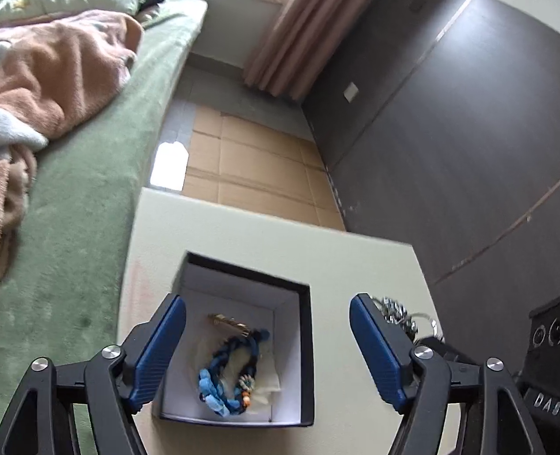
Q: distance between point 343,201 and point 158,355, in m?
1.16 m

Tell me if point 390,382 is nearer to the camera than 0.03 m. True or false?
false

Depth reading at point 278,16, in m?
1.14 m

In this picture, how far from the camera is point 343,201, in m?
1.18 m

How big is the depth gap between point 188,242 and point 158,355, in m?
0.17 m

Point 263,232 and point 317,165: which is further from the camera?
point 317,165

Estimate how far point 278,16 lies from point 263,232 in the physical scene. I need it in m.
1.41 m

